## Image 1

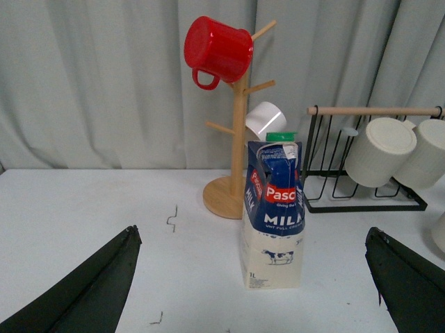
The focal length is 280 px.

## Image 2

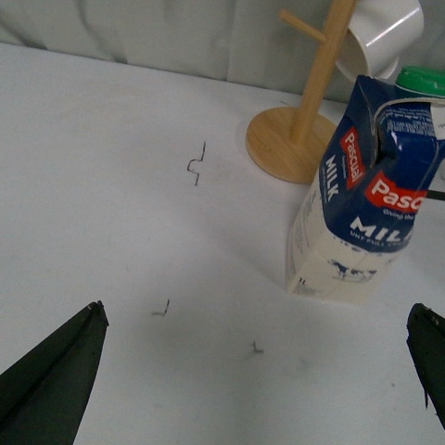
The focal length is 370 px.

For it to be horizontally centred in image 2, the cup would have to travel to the left.
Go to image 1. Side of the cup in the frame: right.
